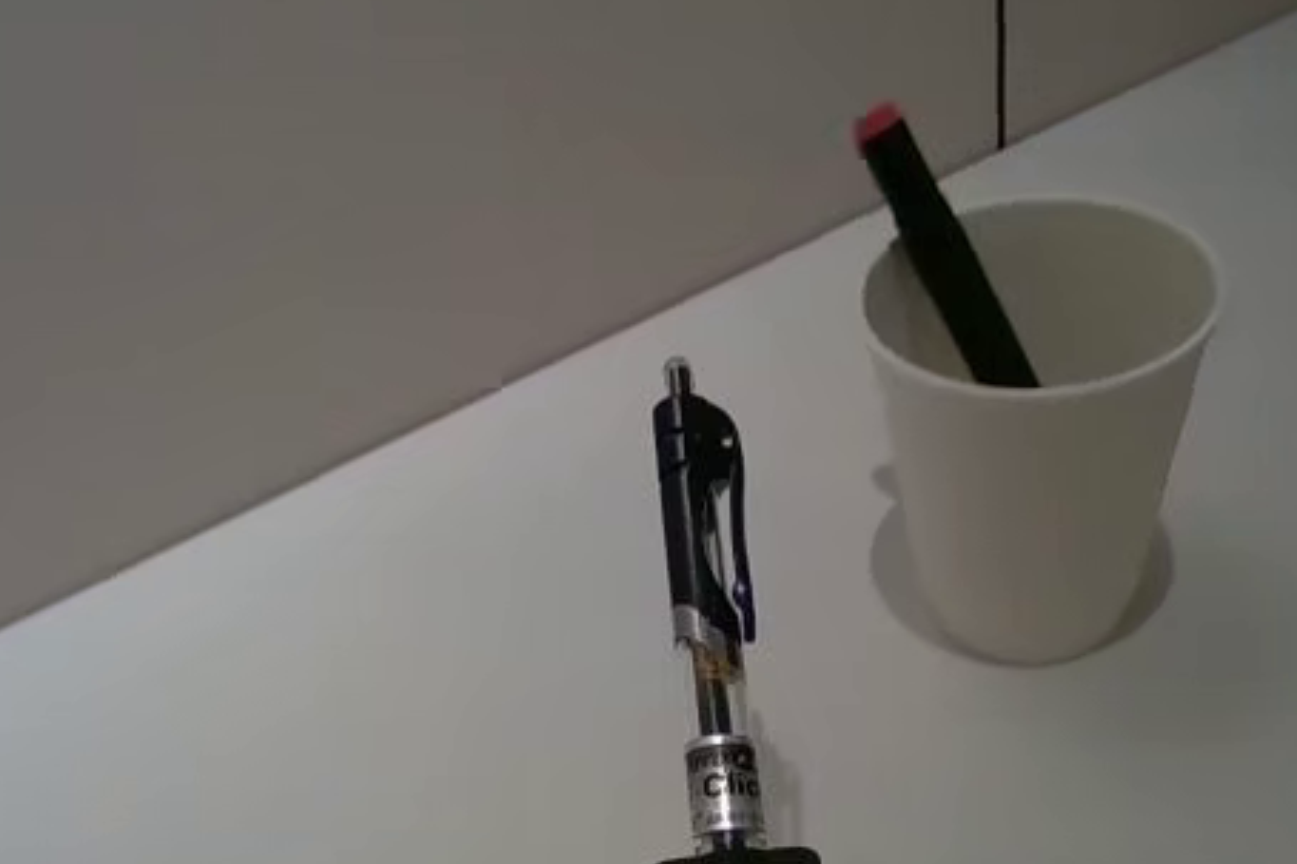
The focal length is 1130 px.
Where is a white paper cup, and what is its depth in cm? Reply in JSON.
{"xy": [1030, 489], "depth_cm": 27.4}
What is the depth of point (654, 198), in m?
0.454
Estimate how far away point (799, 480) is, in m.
0.357
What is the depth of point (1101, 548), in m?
0.284
